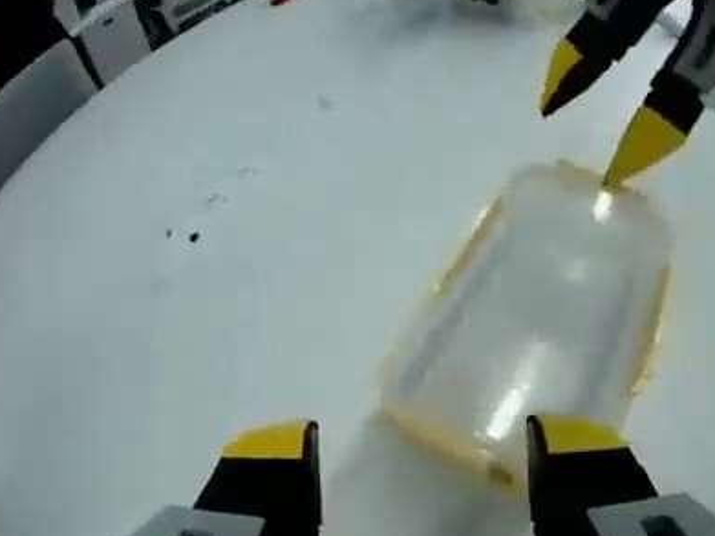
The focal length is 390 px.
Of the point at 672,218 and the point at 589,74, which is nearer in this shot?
the point at 589,74

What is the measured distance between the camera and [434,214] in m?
0.296

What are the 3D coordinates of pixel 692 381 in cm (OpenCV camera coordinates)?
(21.9, 8.4, 18.0)

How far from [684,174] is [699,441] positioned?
261mm

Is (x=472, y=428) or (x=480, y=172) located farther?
(x=480, y=172)

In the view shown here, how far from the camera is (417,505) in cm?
18.8

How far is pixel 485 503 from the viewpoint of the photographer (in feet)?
0.591

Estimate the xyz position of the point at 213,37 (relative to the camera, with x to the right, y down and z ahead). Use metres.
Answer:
(-0.310, -0.445, 0.641)

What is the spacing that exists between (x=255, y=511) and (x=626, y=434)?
21.9 cm

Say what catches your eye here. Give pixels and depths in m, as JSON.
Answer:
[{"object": "white round table", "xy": [194, 277], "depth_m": 0.305}]

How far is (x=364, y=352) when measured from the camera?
245mm

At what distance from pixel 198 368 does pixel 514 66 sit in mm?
469

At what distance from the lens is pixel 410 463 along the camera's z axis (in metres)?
0.202

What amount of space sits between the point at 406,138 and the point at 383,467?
0.284 meters

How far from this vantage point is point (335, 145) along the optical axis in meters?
0.365

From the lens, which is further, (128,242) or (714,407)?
(128,242)

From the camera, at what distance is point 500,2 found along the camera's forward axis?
1.528 ft

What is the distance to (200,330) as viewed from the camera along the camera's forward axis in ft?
0.904
